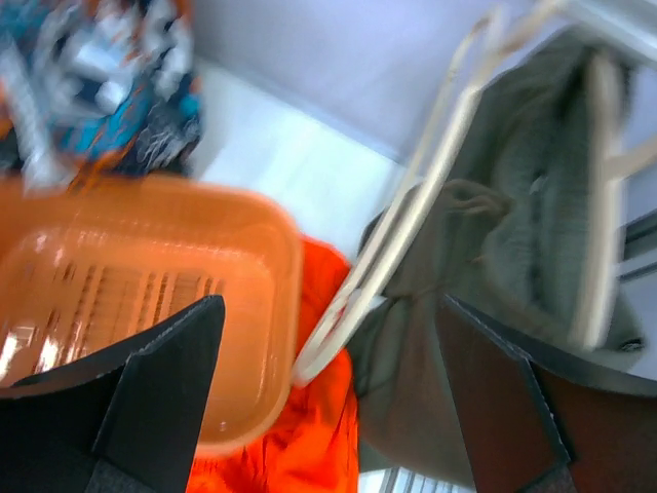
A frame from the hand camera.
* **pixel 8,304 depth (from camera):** 49 centimetres
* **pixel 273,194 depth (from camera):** 66 centimetres
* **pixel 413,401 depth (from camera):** 39 centimetres
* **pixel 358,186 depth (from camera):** 71 centimetres
